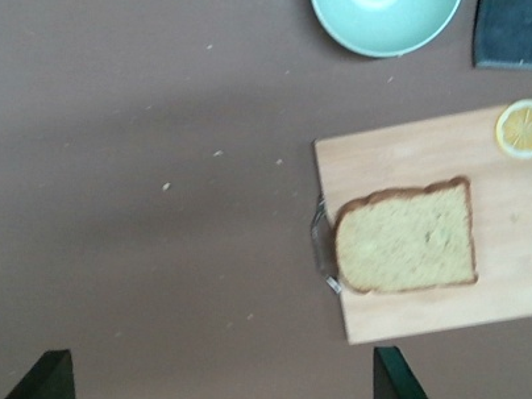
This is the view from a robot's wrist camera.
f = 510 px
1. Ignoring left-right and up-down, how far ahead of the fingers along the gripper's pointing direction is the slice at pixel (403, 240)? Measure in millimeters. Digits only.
352
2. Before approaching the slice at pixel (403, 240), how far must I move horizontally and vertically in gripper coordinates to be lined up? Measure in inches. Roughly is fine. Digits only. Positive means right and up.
+6, -2
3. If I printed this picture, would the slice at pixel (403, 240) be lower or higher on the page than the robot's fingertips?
higher
